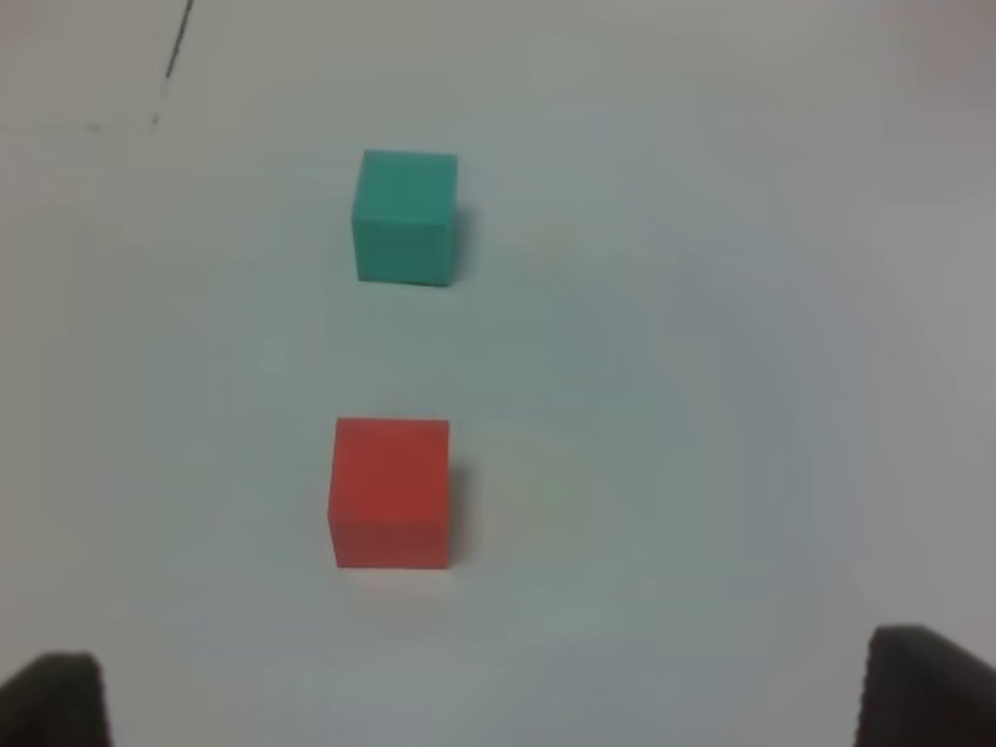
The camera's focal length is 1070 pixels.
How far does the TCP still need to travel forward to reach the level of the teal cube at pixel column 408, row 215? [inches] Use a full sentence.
Measured along the approach axis, the fingertips are short of the teal cube at pixel column 408, row 215 by 13.3 inches.
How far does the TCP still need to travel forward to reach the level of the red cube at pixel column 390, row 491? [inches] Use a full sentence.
The approach depth from the fingertips to the red cube at pixel column 390, row 491 is about 8.8 inches.
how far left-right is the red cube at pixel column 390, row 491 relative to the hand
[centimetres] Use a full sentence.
The sideways correction needed to align the end effector with the red cube at pixel column 390, row 491 is 1.1 centimetres to the left.
